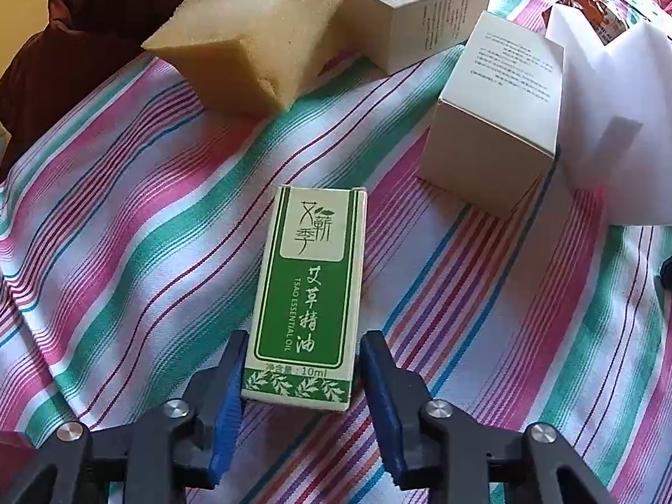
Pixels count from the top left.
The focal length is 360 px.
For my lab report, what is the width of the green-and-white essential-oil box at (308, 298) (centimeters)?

3.1 centimeters.

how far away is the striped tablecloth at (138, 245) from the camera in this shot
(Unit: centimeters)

15.0 centimeters.

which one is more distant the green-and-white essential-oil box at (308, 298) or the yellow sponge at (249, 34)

The yellow sponge.

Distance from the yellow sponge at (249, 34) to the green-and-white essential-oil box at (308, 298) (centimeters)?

11.0 centimeters.

